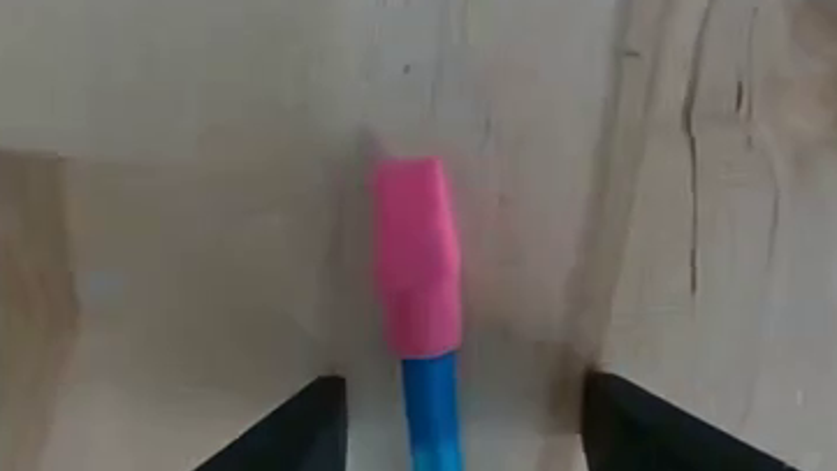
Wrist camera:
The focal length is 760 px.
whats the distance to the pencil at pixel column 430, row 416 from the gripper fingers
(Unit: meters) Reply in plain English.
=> The separation between the fingertips and the pencil at pixel column 430, row 416 measures 0.009 m.
